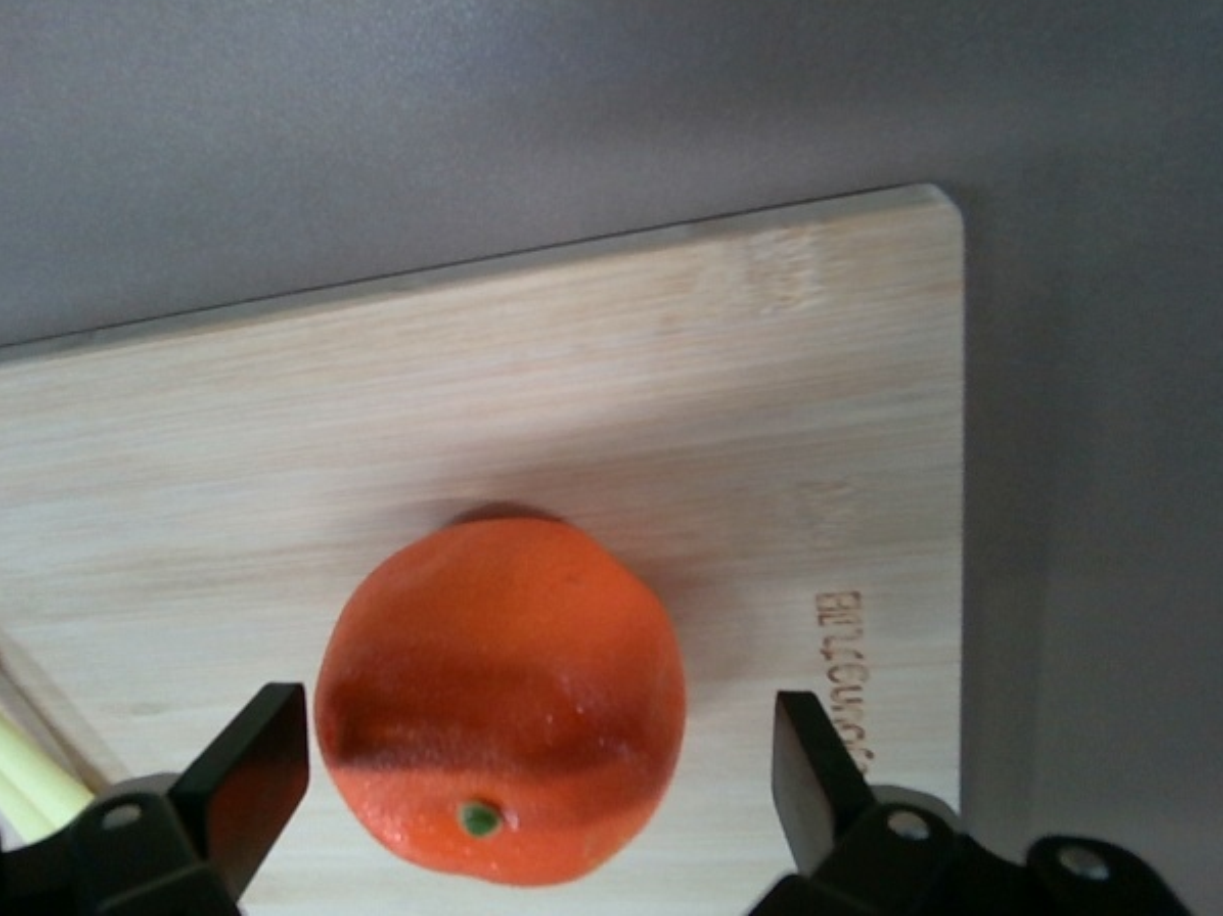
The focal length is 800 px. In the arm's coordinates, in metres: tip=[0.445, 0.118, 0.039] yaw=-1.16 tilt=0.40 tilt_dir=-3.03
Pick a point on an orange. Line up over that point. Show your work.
Orange: at (502, 702)
Going straight down, the gripper lands at: (541, 733)
Error right in the image ≈ -0.002 m
Error up in the image ≈ 0.027 m
Image right, in the arm's axes = (cos(yaw), sin(yaw)) = (cos(-1.16), sin(-1.16)) = (0.399, -0.917)
Image up, in the arm's axes = (-sin(yaw), cos(yaw)) = (0.917, 0.399)
Move = error right × image right + error up × image up = -0.002 × (0.399, -0.917) + 0.027 × (0.917, 0.399) = (0.024, 0.013) m
Goal = tip + move = (0.445, 0.118) + (0.024, 0.013) = (0.469, 0.131) m
Distance to move = √(0.024² + 0.013²) = 0.027 m
Lined up to begin with (within 0.02 m)? 0.027 ≥ 0.02, so no
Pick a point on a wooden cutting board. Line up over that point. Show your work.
Wooden cutting board: at (749, 405)
Going straight down, the gripper lands at: (541, 733)
Error right in the image ≈ 0.040 m
Error up in the image ≈ 0.061 m
Image right, in the arm's axes = (cos(yaw), sin(yaw)) = (cos(-1.16), sin(-1.16)) = (0.399, -0.917)
Image up, in the arm's axes = (-sin(yaw), cos(yaw)) = (0.917, 0.399)
Move = error right × image right + error up × image up = 0.040 × (0.399, -0.917) + 0.061 × (0.917, 0.399) = (0.072, -0.012) m
Goal = tip + move = (0.445, 0.118) + (0.072, -0.012) = (0.517, 0.106) m
Distance to move = √(0.072² + (-0.012)²) = 0.073 m
Lined up to begin with (within 0.02 m)? 0.073 ≥ 0.02, so no
